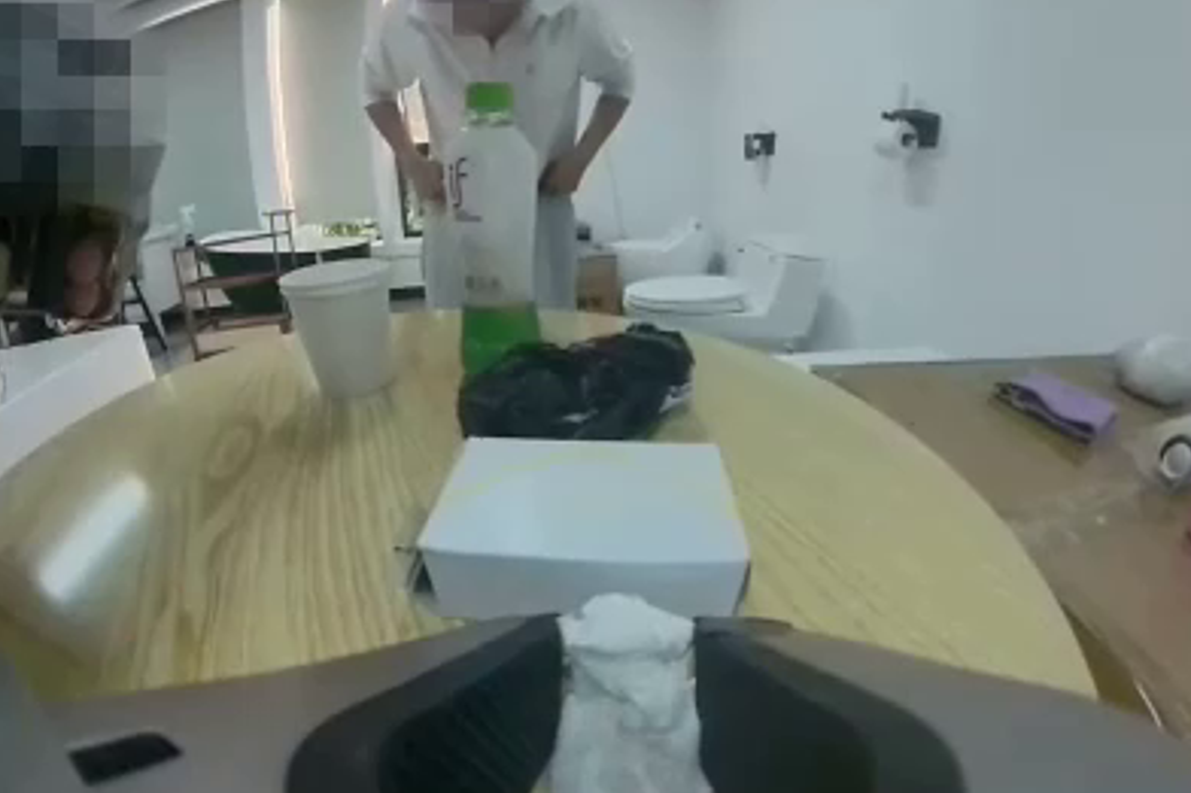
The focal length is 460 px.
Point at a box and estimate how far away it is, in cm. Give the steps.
Location: (533, 524)
Edge pixels: (423, 528), (739, 528)
Apparent size = 739 − 423 = 316 px
True size ≈ 9.8 cm
Distance from the camera = focal length × true size ÷ apparent size = 460 × 9.8 ÷ 316 = 14.3 cm
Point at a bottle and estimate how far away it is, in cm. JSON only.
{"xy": [490, 162], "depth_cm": 24.9}
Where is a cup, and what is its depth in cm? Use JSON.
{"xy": [341, 320], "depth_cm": 25.2}
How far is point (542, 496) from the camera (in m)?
0.147
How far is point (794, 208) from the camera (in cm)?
192.2
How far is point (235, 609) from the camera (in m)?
0.129
